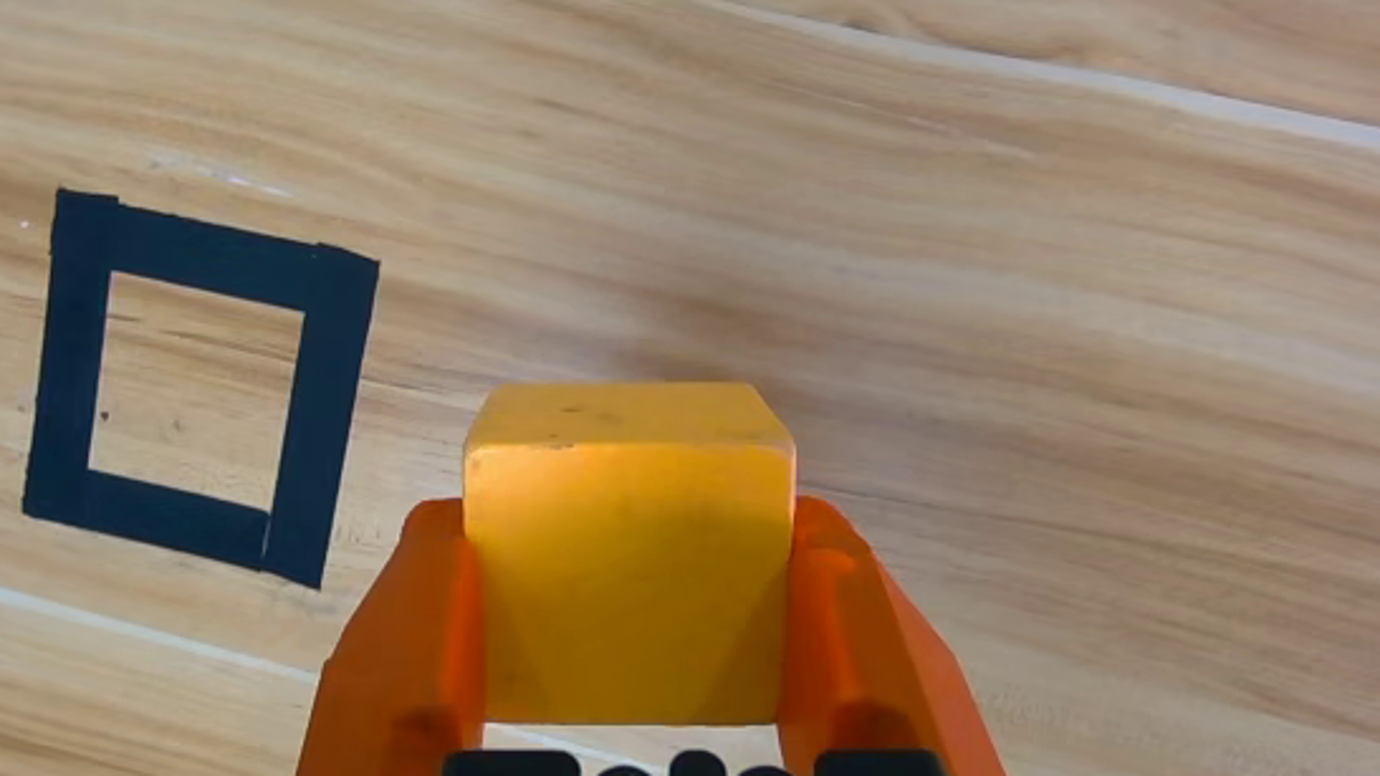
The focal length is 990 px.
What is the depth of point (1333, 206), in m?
0.25
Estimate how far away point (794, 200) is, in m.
0.27
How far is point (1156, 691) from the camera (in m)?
0.28
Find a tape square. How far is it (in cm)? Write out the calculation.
Pixel: (198, 382)
Edges: (155, 544), (225, 226)
Size in the image = √((225 - 155)² + (544 - 226)²) = 326 px
Real size ≈ 10.1 cm
Distance from the camera = focal length · real size / size in the image = 990 · 10.1 / 326 = 30.7 cm
